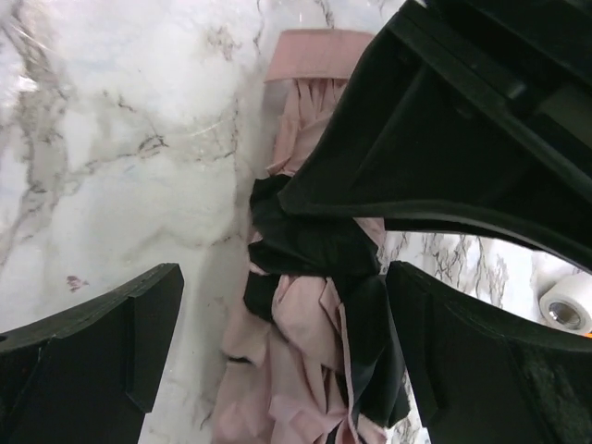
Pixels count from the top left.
**Question:** Which border of the frame, left or right, lies nearest the roll?
a. right b. left
**Answer:** a.

**Question:** Which way, left or right, should you tell someone standing behind the camera and facing the same way to turn so the roll is straight ahead?
a. left b. right
**Answer:** b.

